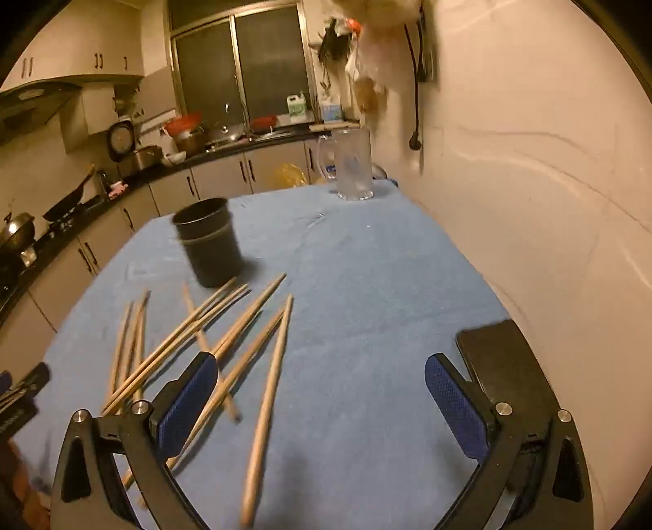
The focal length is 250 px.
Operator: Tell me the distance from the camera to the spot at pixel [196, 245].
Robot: ~11.9 in
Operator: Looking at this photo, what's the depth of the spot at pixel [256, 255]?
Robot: ~15.6 in
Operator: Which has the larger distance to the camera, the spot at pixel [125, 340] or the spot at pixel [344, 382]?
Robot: The spot at pixel [125, 340]
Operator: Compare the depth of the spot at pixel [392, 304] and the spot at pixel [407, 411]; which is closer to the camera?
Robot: The spot at pixel [407, 411]
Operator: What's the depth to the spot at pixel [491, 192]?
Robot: ~15.7 in
